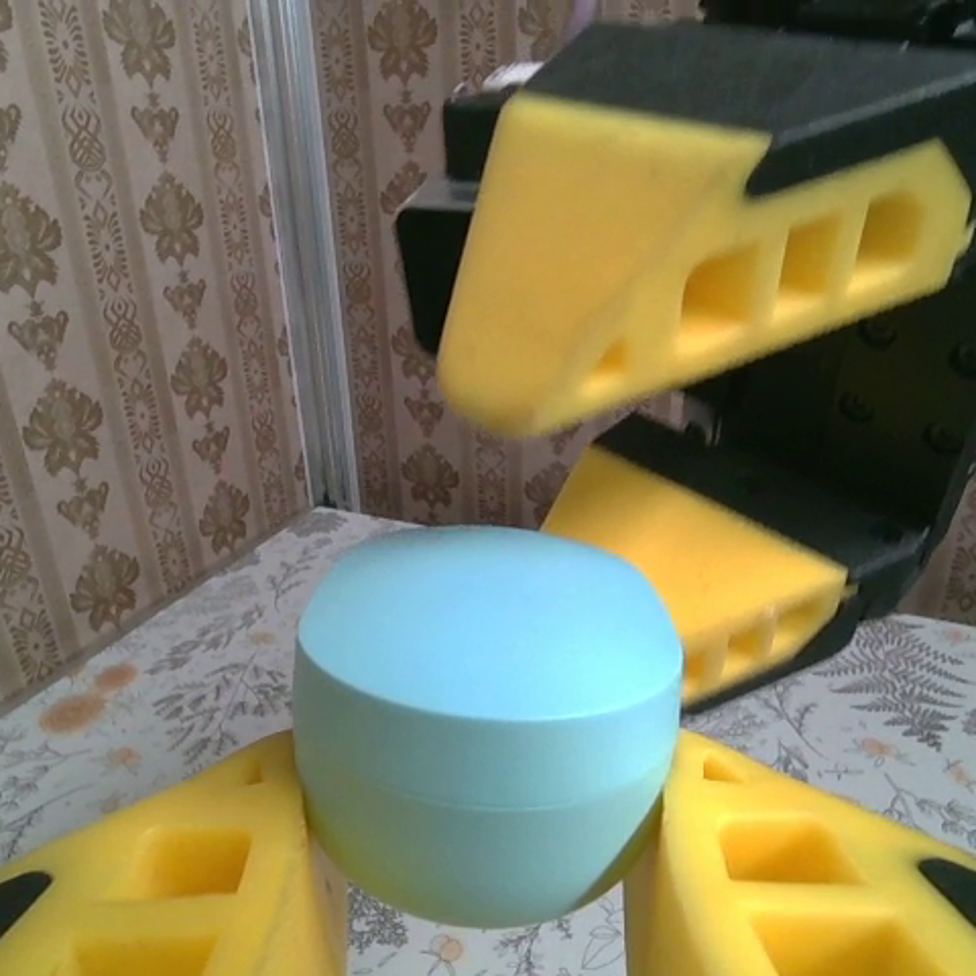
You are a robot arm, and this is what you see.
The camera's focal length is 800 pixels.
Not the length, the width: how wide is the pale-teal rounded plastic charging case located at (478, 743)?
3.6 cm.
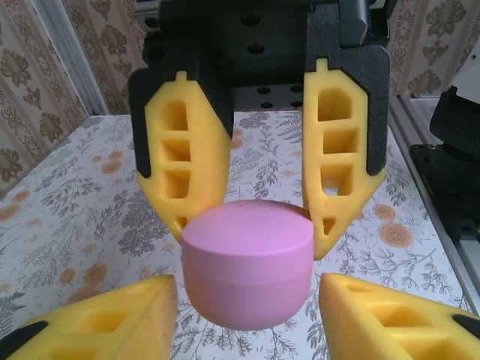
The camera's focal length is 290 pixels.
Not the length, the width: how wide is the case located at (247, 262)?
3.6 cm.
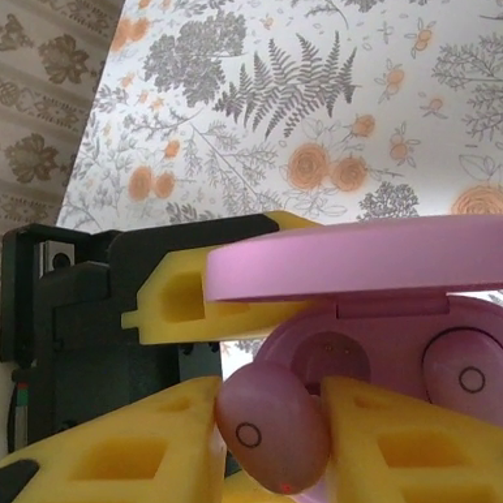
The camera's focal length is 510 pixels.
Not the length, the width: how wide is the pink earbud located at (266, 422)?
2.1 cm.
